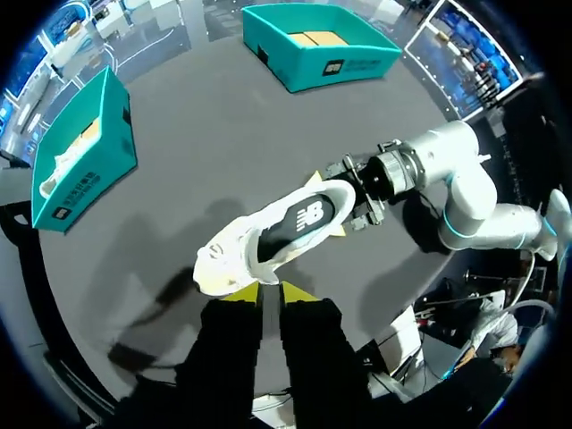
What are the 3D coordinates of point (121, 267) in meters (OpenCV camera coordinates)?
(-0.351, 0.120, 0.299)

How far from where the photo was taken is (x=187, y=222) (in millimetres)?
331

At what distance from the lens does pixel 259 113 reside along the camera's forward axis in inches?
14.78

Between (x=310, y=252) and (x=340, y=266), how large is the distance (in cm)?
7.1

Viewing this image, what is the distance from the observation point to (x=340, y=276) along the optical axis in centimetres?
34.8

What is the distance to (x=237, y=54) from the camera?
0.40 metres

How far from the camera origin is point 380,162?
0.737 ft

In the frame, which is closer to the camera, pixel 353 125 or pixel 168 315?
pixel 168 315

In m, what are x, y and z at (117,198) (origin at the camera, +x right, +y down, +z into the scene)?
(-0.374, -0.035, 0.317)

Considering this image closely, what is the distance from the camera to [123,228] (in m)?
0.31

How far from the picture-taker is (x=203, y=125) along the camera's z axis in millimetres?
359

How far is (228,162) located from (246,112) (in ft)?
0.42

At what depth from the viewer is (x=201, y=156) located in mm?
350

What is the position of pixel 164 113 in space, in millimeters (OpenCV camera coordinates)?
(-284, -245, 353)

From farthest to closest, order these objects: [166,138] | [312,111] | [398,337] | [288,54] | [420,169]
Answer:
1. [398,337]
2. [312,111]
3. [166,138]
4. [288,54]
5. [420,169]

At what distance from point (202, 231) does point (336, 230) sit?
24.3 centimetres

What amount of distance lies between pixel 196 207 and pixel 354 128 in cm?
39.5

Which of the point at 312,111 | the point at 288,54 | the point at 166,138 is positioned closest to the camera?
the point at 288,54

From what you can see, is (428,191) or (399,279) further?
(428,191)

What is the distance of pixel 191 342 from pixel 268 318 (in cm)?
17.9

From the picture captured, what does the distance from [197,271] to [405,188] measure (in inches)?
13.36

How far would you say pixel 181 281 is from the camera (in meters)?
0.32

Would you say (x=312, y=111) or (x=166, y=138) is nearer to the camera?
(x=166, y=138)
